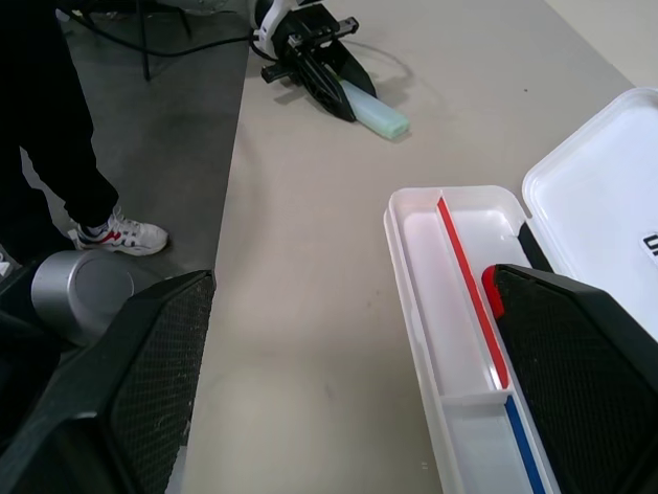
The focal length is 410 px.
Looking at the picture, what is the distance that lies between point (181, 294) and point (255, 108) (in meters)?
0.320

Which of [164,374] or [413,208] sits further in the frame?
[413,208]

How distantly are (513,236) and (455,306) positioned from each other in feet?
0.240

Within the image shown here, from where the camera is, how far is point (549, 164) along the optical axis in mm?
264

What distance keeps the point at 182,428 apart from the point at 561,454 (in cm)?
7.0

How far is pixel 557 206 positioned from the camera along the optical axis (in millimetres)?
259

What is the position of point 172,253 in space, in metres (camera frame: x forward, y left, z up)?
(0.983, 0.376, -0.016)

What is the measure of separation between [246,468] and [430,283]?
0.142 meters

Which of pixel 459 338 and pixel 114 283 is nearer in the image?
pixel 459 338

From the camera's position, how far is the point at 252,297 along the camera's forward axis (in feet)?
0.797

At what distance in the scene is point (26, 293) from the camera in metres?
0.349

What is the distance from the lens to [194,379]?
8.6 cm

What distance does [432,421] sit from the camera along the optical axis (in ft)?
0.647

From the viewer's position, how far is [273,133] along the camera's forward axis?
343mm

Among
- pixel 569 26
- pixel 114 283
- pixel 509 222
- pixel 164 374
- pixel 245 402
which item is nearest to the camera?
pixel 164 374

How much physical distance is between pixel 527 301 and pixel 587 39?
0.556 meters

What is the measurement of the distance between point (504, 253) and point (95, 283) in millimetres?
339

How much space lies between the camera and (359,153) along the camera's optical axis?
326 millimetres

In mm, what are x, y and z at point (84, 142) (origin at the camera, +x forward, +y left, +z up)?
(836, 505, 215)

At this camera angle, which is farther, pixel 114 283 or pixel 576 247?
pixel 114 283

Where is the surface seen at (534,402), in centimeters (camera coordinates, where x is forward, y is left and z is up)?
(8.3, -4.1, -3.1)

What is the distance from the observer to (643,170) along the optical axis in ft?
0.721

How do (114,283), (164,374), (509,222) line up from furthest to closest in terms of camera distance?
(114,283) > (509,222) > (164,374)
